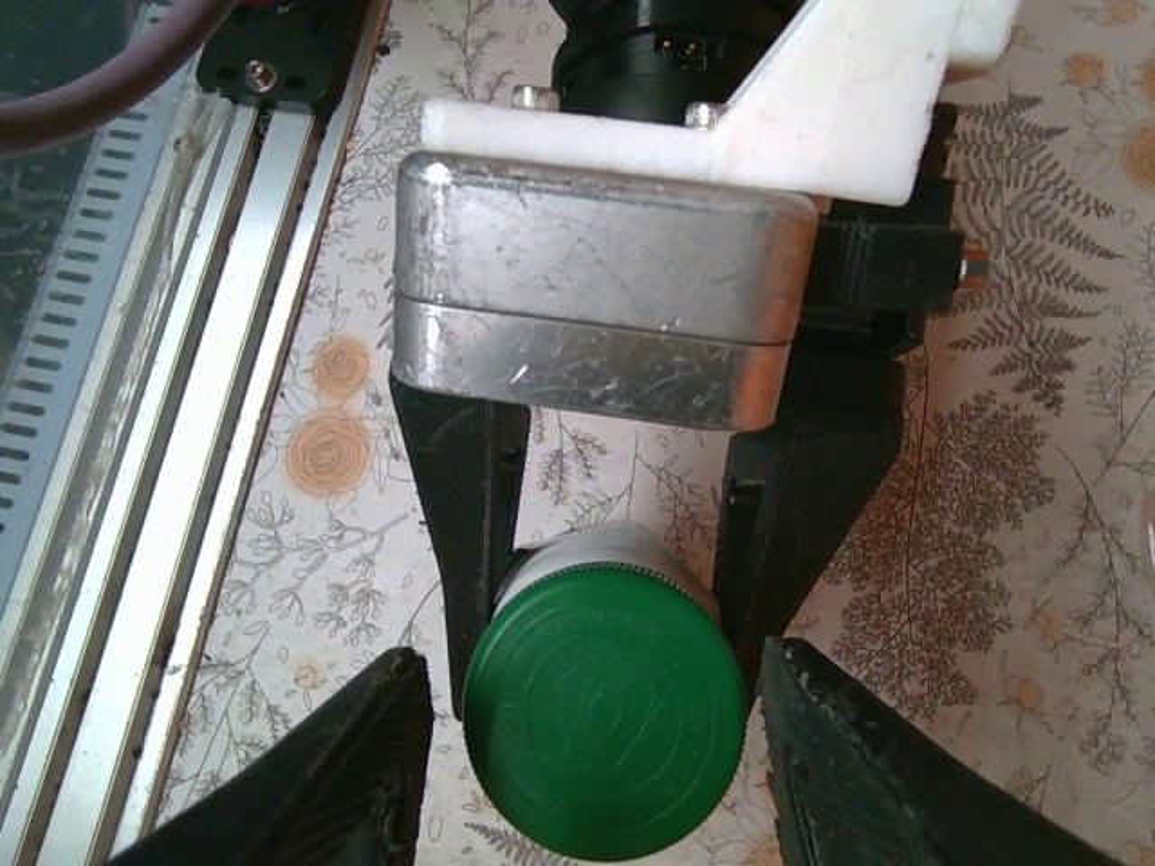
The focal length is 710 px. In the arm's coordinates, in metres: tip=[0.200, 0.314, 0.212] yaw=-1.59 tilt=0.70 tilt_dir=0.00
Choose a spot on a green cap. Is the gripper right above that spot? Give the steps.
Green cap: pixel (607, 695)
Spot straight below the gripper: (595, 673)
Error right in the image: about 0.002 m
Error up in the image: about -0.003 m
Image right, in the arm's axes = (cos(yaw), sin(yaw)) = (cos(-1.59), sin(-1.59)) = (-0.019, -1.000)
Image up, in the arm's axes = (-sin(yaw), cos(yaw)) = (1.000, -0.019)
Move = error right * image right + error up * image up = 0.002 * (-0.019, -1.000) + (-0.003) * (1.000, -0.019) = (-0.003, -0.002) m
Goal = tip + move = (0.200, 0.314) + (-0.003, -0.002) = (0.197, 0.312) m
Length of the move = sqrt((-0.003)^2 + (-0.002)^2) = 0.004 m
Lined up (within 0.02 m)? 0.004 < 0.02, so yes
